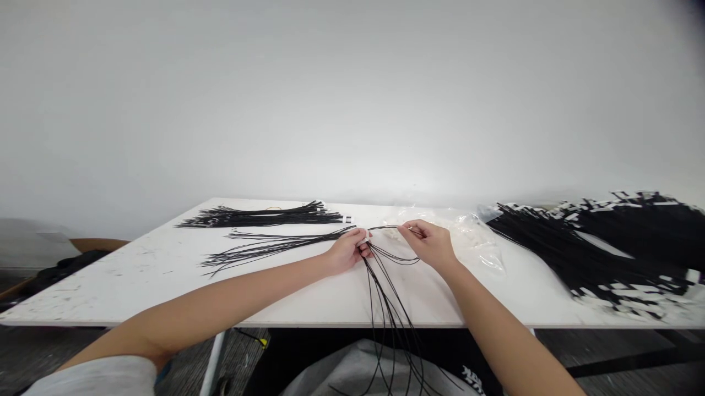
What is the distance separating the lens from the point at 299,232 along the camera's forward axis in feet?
1.39

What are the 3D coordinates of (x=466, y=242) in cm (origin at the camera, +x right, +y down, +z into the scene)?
(25.7, 14.9, 41.5)

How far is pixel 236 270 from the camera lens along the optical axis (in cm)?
31.6

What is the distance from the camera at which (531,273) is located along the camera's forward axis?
0.34 metres

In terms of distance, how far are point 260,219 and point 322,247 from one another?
0.21 m

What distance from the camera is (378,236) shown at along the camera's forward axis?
44.1 cm

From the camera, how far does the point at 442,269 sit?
0.890 feet

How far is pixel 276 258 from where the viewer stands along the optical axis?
0.35 meters

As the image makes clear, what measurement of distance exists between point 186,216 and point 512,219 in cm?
91.7

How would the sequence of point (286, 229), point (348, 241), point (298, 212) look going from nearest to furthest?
point (348, 241)
point (286, 229)
point (298, 212)

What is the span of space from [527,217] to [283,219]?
27.71 inches

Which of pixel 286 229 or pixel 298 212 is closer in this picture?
pixel 286 229

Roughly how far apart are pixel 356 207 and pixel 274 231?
0.807ft

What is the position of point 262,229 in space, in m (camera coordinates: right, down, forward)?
(-0.238, 0.110, 0.429)

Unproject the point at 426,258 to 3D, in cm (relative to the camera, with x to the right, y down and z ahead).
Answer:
(11.2, 13.9, 28.7)

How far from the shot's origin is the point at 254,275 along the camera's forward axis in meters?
0.26

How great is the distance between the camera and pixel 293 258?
349mm

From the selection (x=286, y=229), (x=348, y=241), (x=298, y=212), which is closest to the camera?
(x=348, y=241)

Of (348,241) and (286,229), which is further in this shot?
(286,229)

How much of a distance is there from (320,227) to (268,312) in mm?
227

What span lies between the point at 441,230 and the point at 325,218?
0.30 m

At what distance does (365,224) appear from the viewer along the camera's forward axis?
0.46 m

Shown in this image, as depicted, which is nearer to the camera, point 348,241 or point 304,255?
point 348,241
